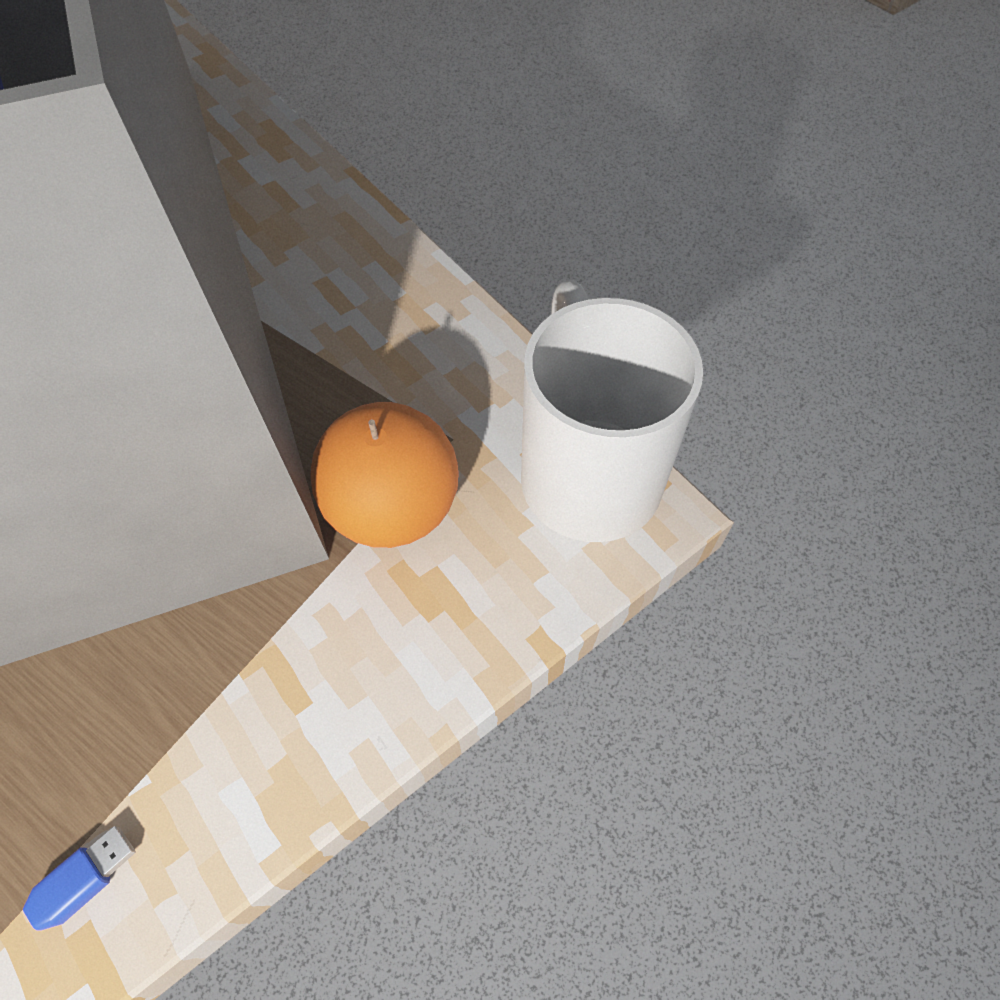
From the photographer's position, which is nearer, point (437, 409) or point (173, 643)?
point (173, 643)

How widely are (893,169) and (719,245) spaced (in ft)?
1.662

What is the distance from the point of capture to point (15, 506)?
0.243 meters

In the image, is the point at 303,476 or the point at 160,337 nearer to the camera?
the point at 160,337

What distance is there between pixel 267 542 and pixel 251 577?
0.092 feet

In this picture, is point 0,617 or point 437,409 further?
point 437,409

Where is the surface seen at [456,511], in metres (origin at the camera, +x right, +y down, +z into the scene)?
(-0.020, 0.005, 0.355)

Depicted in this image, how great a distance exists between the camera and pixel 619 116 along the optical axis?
190.1 centimetres

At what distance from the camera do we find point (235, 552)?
1.020ft

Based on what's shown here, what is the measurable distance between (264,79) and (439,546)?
6.785 feet

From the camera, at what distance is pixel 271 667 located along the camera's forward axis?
0.319 m

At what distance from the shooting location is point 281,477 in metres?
0.280

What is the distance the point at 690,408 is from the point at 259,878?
0.233m

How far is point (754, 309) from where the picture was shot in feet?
5.188

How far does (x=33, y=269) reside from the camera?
179 millimetres

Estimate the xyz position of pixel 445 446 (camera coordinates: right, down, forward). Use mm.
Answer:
(-23, -22, 319)

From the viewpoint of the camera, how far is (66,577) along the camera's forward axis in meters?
0.284
